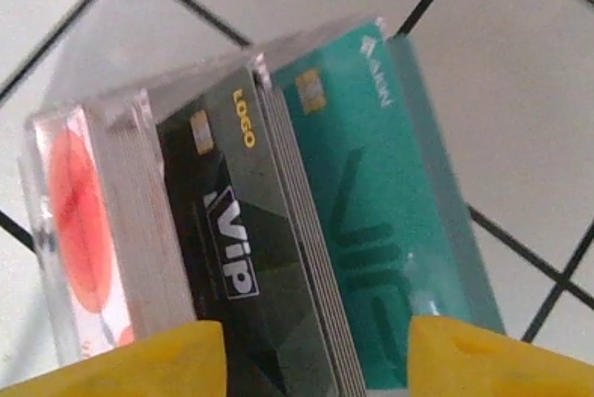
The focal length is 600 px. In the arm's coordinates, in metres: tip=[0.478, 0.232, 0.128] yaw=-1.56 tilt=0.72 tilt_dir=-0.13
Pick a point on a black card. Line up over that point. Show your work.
Black card: at (223, 243)
Going straight down, the gripper lands at: (285, 325)
Offset right in the picture ≈ -0.016 m
Offset up in the picture ≈ 0.020 m
Picture right, in the arm's axes = (cos(yaw), sin(yaw)) = (cos(-1.56), sin(-1.56)) = (0.011, -1.000)
Picture up, in the arm's axes = (-sin(yaw), cos(yaw)) = (1.000, 0.011)
Move = offset right × picture right + offset up × picture up = -0.016 × (0.011, -1.000) + 0.020 × (1.000, 0.011) = (0.020, 0.016) m
Goal = tip + move = (0.478, 0.232) + (0.020, 0.016) = (0.498, 0.248) m
Length of the move = √(0.020² + 0.016²) = 0.026 m
Lined up already (within 0.02 m)? 0.026 ≥ 0.02, so no
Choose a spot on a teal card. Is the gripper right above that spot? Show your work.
Teal card: at (370, 200)
Going straight down, the gripper lands at: (285, 325)
Offset right in the picture ≈ 0.021 m
Offset up in the picture ≈ 0.030 m
Picture right, in the arm's axes = (cos(yaw), sin(yaw)) = (cos(-1.56), sin(-1.56)) = (0.011, -1.000)
Picture up, in the arm's axes = (-sin(yaw), cos(yaw)) = (1.000, 0.011)
Move = offset right × picture right + offset up × picture up = 0.021 × (0.011, -1.000) + 0.030 × (1.000, 0.011) = (0.030, -0.021) m
Goal = tip + move = (0.478, 0.232) + (0.030, -0.021) = (0.508, 0.211) m
Length of the move = √(0.030² + (-0.021)²) = 0.037 m
Lined up (within 0.02 m)? 0.037 ≥ 0.02, so no
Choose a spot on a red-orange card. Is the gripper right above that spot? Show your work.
Red-orange card: at (85, 222)
Going straight down, the gripper lands at: (285, 325)
Offset right in the picture ≈ -0.053 m
Offset up in the picture ≈ 0.027 m
Picture right, in the arm's axes = (cos(yaw), sin(yaw)) = (cos(-1.56), sin(-1.56)) = (0.011, -1.000)
Picture up, in the arm's axes = (-sin(yaw), cos(yaw)) = (1.000, 0.011)
Move = offset right × picture right + offset up × picture up = -0.053 × (0.011, -1.000) + 0.027 × (1.000, 0.011) = (0.026, 0.053) m
Goal = tip + move = (0.478, 0.232) + (0.026, 0.053) = (0.504, 0.285) m
Length of the move = √(0.026² + 0.053²) = 0.059 m
Lined up (within 0.02 m)? 0.059 ≥ 0.02, so no
